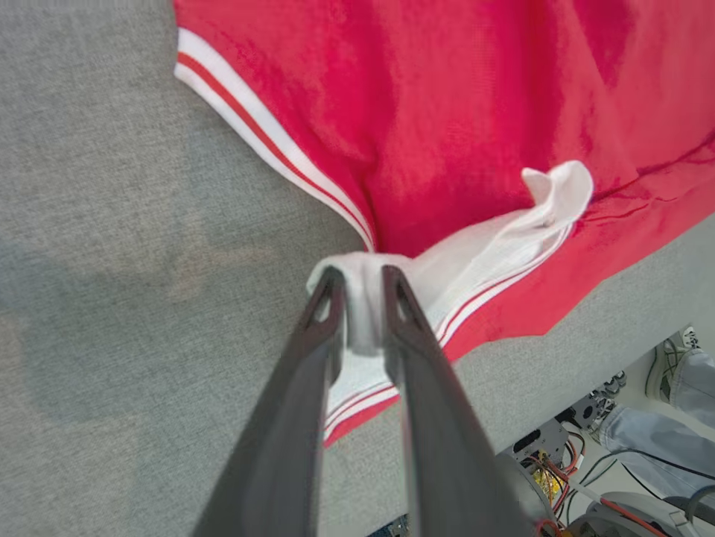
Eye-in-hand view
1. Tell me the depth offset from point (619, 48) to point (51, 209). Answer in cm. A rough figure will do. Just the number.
-8
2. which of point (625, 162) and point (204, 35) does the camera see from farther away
point (625, 162)
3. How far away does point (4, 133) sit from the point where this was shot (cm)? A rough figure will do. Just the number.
11
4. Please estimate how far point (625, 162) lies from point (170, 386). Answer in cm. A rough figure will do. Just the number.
27
